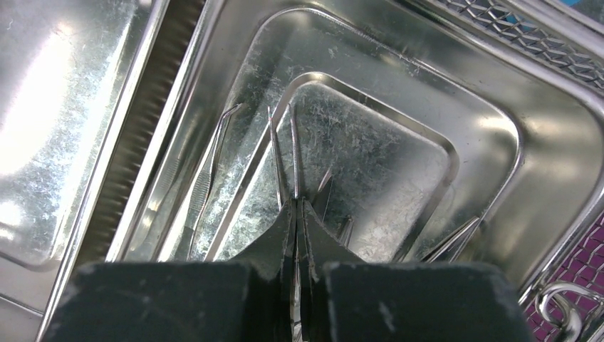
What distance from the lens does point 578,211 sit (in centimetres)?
11.5

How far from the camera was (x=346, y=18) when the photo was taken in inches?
5.69

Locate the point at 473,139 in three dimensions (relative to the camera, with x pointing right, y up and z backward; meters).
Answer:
(0.087, 0.017, -0.154)

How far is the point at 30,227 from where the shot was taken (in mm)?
170

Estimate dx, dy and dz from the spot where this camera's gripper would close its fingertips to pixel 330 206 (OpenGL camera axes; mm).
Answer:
(17, -1, -13)

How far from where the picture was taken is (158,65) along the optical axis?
0.491ft

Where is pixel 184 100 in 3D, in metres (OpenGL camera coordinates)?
(-0.044, 0.027, -0.117)

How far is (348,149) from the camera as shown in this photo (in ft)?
0.517

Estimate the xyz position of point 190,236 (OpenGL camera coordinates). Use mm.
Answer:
(-62, -36, -173)

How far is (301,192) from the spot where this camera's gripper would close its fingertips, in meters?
0.013

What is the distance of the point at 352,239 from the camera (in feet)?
0.545

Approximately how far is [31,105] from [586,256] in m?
0.255

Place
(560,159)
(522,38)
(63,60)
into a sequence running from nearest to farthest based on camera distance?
(522,38) < (560,159) < (63,60)

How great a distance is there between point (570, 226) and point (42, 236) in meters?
0.253

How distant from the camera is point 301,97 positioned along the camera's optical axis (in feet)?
0.507

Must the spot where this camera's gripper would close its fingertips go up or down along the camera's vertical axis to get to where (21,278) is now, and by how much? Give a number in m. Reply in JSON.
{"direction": "down", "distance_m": 0.045}

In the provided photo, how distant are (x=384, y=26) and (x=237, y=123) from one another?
3.33 inches

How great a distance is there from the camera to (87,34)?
0.485 ft

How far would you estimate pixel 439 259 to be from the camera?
16.4cm

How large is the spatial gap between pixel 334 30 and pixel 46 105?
15.0 centimetres

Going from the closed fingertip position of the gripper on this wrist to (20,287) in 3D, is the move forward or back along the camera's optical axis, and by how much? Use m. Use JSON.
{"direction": "forward", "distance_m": 0.028}

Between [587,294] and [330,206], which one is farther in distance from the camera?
[330,206]

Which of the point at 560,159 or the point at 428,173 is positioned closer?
the point at 560,159

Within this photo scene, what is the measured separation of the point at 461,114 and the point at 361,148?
0.172ft

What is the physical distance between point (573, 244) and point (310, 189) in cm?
10.9

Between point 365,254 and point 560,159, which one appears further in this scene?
point 365,254

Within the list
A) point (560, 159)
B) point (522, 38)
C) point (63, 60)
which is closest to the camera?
point (522, 38)
